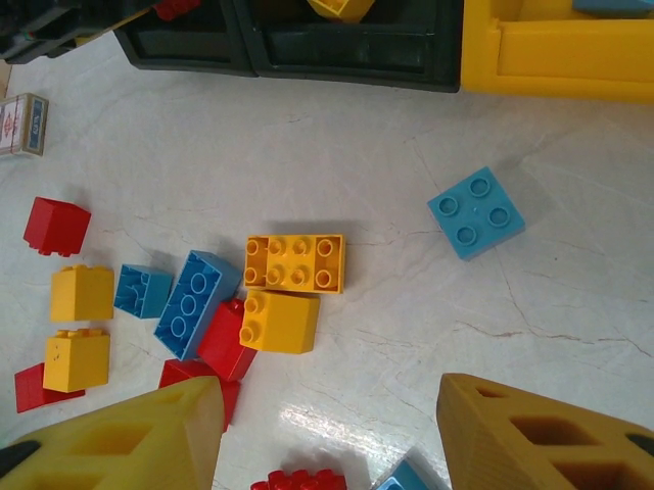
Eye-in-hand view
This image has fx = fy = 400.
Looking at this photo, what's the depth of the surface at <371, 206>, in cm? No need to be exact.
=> Roughly 23 cm
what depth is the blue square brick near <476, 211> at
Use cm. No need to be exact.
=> Roughly 18 cm
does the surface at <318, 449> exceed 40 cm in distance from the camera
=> No
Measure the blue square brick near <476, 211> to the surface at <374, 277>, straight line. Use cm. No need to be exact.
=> Roughly 7 cm
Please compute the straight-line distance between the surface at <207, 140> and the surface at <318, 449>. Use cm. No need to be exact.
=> Roughly 22 cm
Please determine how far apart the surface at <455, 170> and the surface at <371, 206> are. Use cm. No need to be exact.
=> Roughly 5 cm
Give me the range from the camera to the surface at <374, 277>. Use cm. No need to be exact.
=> Roughly 22 cm
